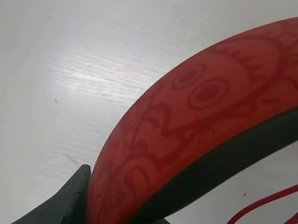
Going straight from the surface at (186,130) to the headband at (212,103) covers 7 millimeters.
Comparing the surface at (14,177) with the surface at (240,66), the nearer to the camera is the surface at (240,66).
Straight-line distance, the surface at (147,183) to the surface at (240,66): 30 millimeters.
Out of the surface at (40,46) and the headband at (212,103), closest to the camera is the headband at (212,103).
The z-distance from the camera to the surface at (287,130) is 66 millimeters.
